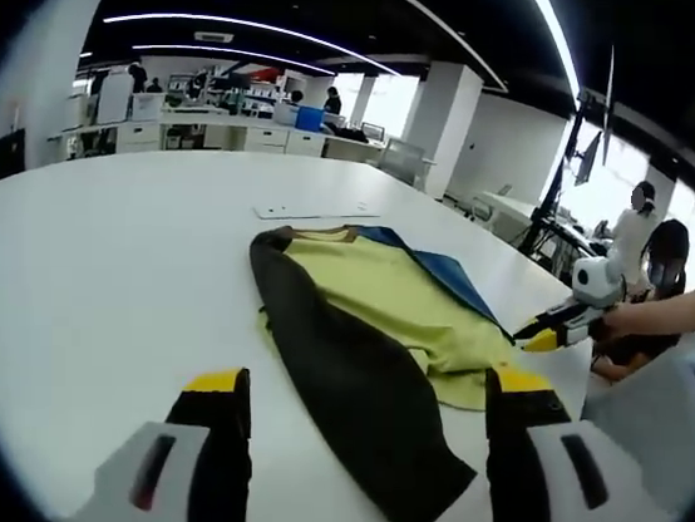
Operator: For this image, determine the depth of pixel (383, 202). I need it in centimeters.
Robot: 74
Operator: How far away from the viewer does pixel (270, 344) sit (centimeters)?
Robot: 23
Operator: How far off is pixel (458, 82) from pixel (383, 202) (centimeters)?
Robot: 412
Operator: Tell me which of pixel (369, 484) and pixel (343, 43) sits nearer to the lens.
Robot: pixel (369, 484)
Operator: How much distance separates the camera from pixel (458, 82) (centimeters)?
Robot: 331
